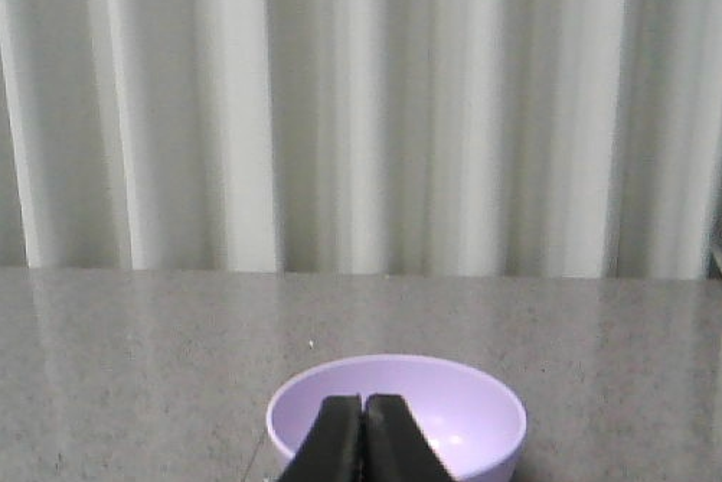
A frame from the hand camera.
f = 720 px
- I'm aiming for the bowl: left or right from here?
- Right
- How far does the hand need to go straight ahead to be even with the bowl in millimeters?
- 244 millimeters
